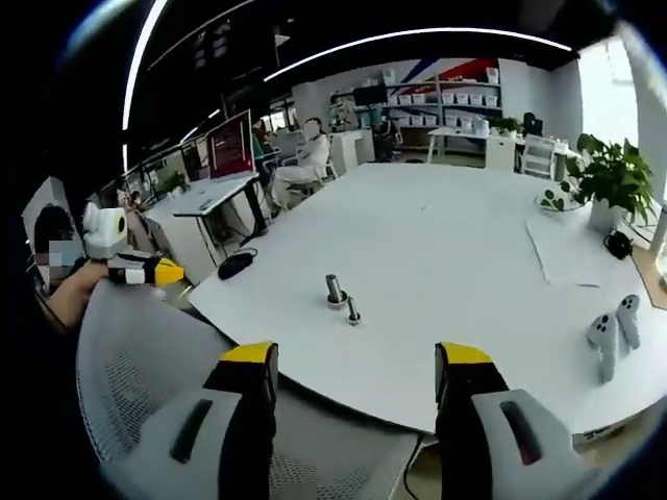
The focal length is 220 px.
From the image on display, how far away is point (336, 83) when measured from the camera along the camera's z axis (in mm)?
4928

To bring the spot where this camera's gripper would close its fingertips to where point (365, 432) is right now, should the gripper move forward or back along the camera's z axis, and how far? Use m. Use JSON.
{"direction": "forward", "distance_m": 0.083}

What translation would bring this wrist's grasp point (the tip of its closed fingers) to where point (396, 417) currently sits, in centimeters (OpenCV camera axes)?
(5.3, 16.2, 9.0)

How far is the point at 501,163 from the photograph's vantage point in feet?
7.450

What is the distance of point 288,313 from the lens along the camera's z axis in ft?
1.341

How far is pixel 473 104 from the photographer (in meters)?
3.862

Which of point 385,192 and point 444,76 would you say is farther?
point 444,76

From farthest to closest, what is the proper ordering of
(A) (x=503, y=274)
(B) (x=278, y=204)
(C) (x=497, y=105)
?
(C) (x=497, y=105) > (B) (x=278, y=204) > (A) (x=503, y=274)

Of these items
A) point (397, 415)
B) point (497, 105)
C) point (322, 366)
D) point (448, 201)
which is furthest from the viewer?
point (497, 105)

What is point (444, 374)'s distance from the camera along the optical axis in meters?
0.079

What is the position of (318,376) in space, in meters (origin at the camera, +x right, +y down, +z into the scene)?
(-0.042, 0.191, 0.288)

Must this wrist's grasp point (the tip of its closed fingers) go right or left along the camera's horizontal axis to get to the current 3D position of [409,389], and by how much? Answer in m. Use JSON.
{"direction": "right", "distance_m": 0.074}

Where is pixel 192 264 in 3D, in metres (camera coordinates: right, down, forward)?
(-1.660, 0.166, 1.946)

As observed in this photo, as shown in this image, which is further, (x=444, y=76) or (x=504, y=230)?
(x=444, y=76)

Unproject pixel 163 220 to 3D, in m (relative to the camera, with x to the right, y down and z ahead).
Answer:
(-1.799, -0.278, 1.592)

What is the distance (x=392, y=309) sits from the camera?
1.231 feet

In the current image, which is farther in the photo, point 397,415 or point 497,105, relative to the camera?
point 497,105

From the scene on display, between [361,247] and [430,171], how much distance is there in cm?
72.8

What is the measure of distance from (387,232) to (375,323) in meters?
0.300

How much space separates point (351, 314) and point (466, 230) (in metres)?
0.398

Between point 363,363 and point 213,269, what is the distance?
7.846ft

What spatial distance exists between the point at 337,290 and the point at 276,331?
0.139 meters

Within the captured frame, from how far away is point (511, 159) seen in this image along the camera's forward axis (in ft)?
7.088

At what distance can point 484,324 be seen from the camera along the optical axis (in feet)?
0.998

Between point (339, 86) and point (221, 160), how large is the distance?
590.2 centimetres

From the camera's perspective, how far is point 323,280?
47.4cm

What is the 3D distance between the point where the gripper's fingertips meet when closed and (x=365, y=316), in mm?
256
